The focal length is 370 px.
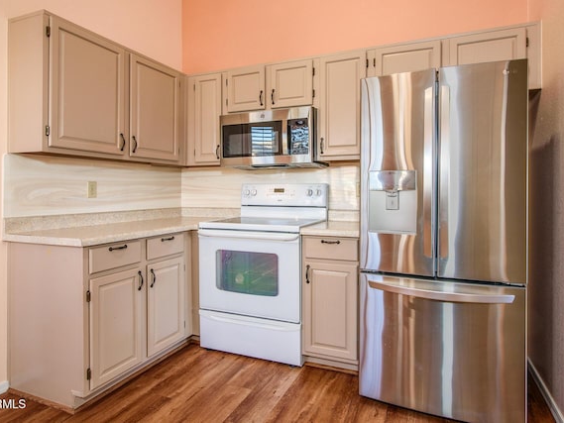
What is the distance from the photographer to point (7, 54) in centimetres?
195

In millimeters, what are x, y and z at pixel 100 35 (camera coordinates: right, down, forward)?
(-1186, -1153, 2392)

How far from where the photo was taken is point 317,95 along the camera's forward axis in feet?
8.41

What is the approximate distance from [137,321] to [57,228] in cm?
75

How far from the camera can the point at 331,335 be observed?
2237 millimetres

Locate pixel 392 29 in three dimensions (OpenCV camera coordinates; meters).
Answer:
(0.80, -1.33, 2.72)

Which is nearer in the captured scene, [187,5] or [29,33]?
[29,33]

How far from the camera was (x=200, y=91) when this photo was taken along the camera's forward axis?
291 centimetres

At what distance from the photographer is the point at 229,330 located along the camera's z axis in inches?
97.3

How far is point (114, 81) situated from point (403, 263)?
2.00 m

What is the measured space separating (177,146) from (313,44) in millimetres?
1334

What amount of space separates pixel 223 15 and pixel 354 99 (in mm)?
1569

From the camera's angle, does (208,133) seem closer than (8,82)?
No

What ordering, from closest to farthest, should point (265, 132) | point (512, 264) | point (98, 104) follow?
point (512, 264)
point (98, 104)
point (265, 132)

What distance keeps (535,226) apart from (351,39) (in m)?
1.80

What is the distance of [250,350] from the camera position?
2.42m

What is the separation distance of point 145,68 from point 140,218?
3.61 ft

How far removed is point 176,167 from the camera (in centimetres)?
329

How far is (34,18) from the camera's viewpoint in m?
1.88

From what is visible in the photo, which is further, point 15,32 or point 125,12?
point 125,12

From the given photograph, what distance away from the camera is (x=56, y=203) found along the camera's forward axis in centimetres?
222

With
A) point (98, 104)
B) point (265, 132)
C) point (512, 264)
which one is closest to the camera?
point (512, 264)

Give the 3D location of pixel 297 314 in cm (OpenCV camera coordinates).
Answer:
(10, 64, 230)
